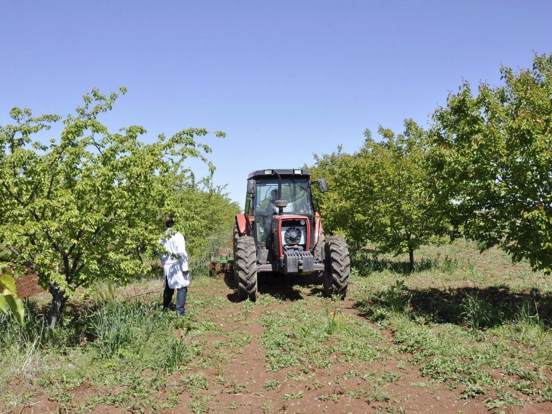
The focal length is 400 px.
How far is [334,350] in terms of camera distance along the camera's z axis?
210 inches

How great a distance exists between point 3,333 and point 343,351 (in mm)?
4313

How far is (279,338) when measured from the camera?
226 inches

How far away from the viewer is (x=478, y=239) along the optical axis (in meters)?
6.62

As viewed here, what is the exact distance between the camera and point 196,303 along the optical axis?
24.7 ft

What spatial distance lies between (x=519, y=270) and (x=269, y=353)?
27.8 ft

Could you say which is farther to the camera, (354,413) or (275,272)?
(275,272)

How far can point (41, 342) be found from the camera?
5088 mm

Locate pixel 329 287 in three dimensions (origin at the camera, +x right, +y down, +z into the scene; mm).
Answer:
(1073, 1612, 7917)

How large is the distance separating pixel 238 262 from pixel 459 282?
5.46 metres

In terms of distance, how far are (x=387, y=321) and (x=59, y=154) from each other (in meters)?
5.39

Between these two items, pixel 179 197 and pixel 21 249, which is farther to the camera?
pixel 179 197

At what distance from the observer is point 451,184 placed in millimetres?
6476

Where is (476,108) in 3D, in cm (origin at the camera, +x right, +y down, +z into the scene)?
(345, -170, 677)

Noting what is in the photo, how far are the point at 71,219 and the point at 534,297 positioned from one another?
7.57 meters

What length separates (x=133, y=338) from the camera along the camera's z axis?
5264mm

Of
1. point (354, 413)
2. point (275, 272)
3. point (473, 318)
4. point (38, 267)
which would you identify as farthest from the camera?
point (275, 272)

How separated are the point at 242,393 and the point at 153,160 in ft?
10.5

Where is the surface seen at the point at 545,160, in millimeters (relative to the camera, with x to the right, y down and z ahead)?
(3618, -623, 5244)

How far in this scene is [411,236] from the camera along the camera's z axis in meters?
11.5

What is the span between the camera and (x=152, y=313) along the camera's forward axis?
6.09 metres

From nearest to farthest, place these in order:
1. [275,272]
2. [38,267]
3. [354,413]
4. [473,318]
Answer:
[354,413]
[38,267]
[473,318]
[275,272]

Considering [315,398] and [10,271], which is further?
[10,271]
